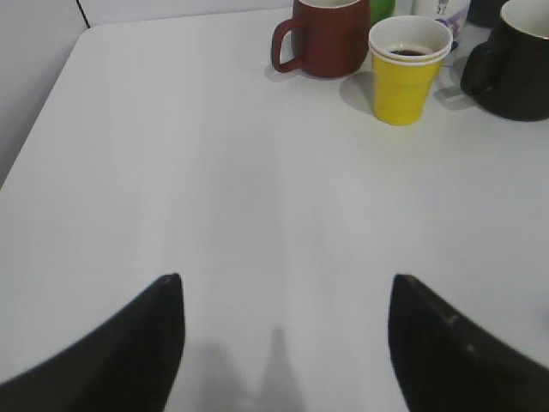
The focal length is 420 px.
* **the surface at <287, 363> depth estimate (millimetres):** 275
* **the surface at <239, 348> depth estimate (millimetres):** 283
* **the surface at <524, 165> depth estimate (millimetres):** 373
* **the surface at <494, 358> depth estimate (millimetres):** 76
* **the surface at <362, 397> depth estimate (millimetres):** 258
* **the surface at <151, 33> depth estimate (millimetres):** 580
